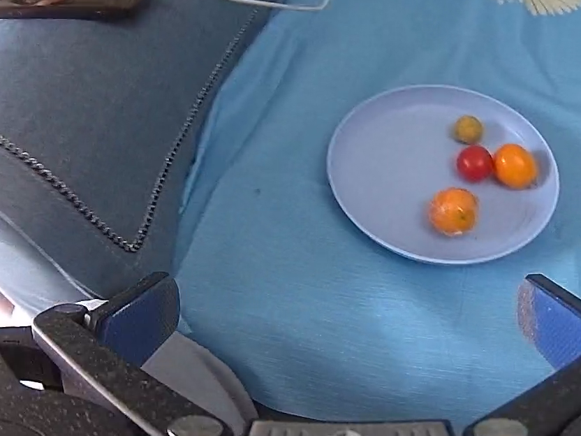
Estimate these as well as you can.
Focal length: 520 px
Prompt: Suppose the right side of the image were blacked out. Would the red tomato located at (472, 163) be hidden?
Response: Yes.

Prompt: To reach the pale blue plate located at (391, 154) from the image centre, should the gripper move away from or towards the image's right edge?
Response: Towards.

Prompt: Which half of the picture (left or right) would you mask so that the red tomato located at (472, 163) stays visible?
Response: Left.

